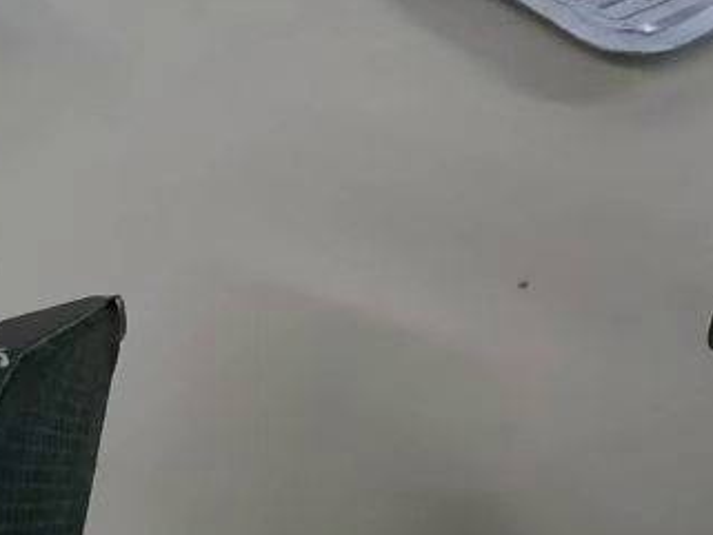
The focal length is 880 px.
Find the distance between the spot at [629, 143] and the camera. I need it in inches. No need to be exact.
7
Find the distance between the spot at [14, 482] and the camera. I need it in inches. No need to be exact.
3
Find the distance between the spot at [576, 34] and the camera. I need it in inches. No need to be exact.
8
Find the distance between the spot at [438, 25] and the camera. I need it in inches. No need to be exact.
8
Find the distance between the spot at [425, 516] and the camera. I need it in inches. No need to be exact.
5
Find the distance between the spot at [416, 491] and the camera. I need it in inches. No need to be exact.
5
